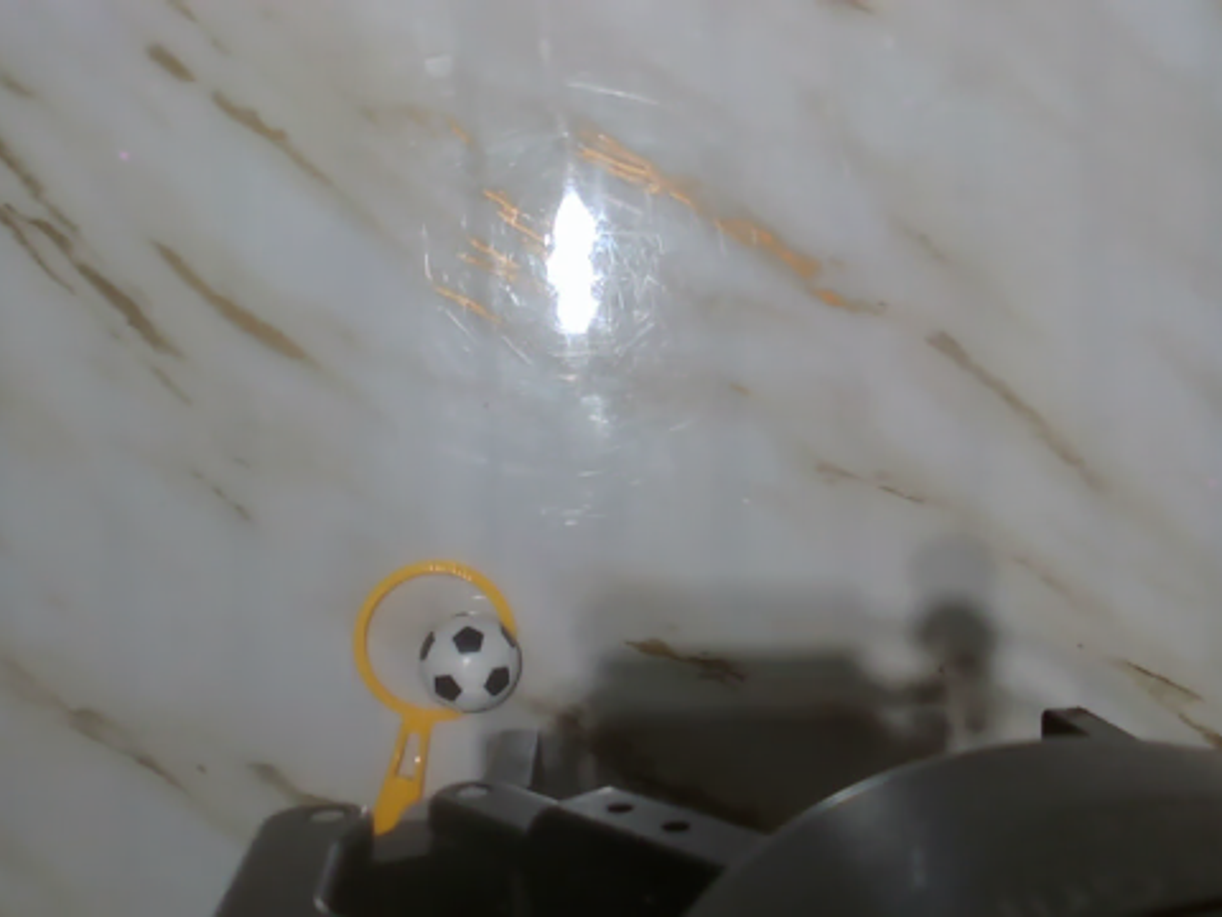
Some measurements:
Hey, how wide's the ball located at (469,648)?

3.5 cm wide.

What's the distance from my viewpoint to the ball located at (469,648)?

Looks like 39.8 cm.

